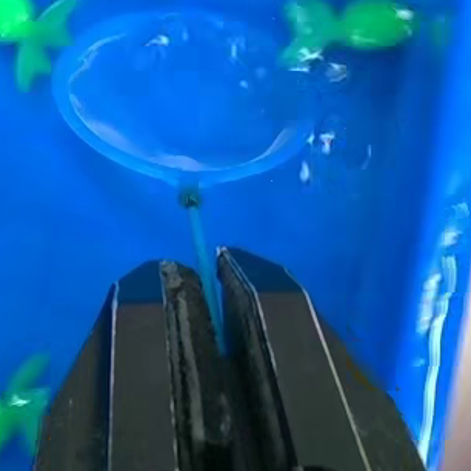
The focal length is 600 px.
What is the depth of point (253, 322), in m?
0.070
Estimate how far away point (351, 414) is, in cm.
6.0
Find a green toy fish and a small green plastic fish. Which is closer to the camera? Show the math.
Green toy fish: at (6, 11), depth ≈ 18.9 cm
Small green plastic fish: at (370, 22), depth ≈ 16.8 cm
Depths: 16.8 < 18.9
Closer to the camera: small green plastic fish
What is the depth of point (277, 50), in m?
0.170
